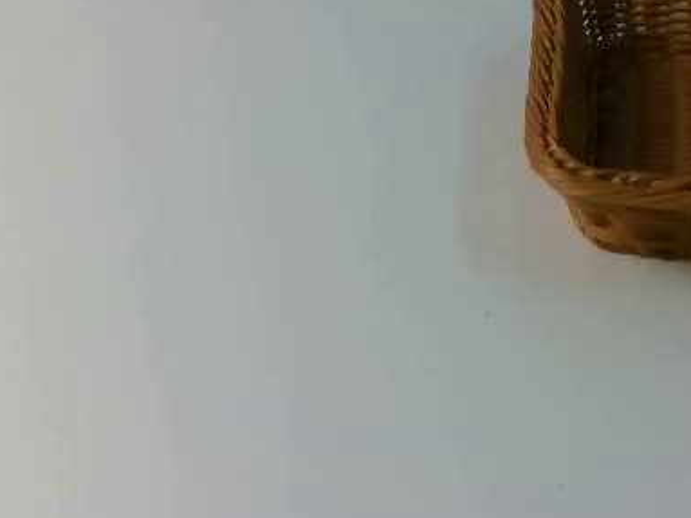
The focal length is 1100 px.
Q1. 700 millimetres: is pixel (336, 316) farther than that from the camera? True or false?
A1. False.

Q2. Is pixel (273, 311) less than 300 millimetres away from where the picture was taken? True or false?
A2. False.

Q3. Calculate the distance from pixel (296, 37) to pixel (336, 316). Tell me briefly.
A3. Approximately 235 millimetres.

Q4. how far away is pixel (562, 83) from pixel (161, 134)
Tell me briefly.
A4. Roughly 230 millimetres.

